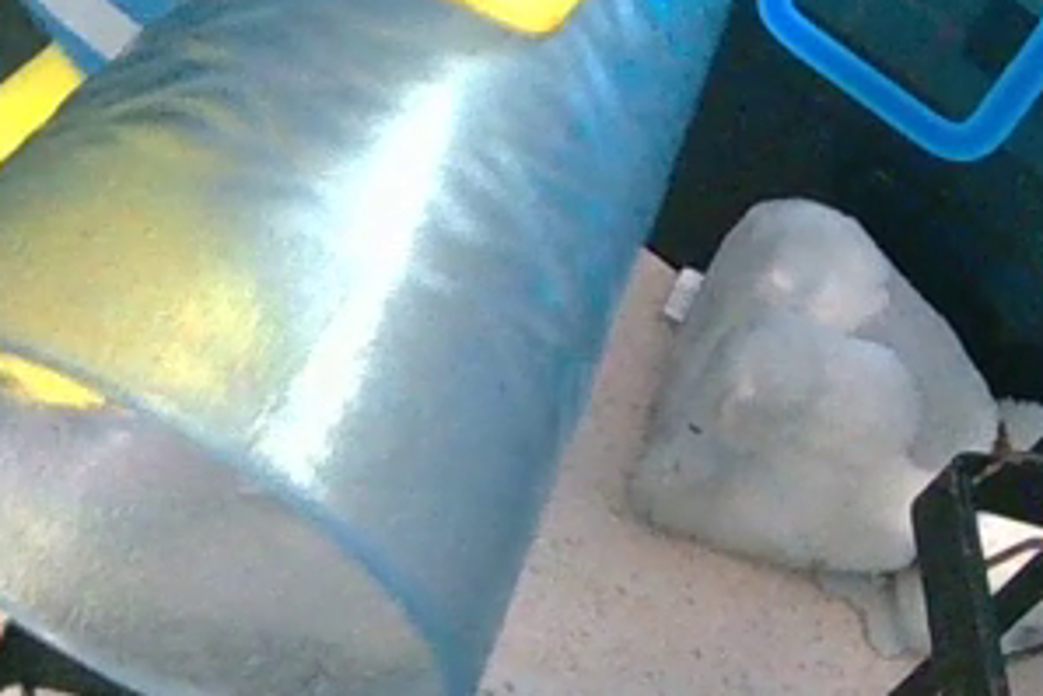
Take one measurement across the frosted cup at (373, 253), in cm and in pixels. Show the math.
Real size ~ 7.2 cm
Endpoints: (159, 21), (558, 453)
Size in pixels = sqrt((558 - 159)**2 + (453 - 21)**2) = 588 px
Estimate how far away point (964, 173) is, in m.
0.61
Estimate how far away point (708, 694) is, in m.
0.54
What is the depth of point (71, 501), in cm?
17.7
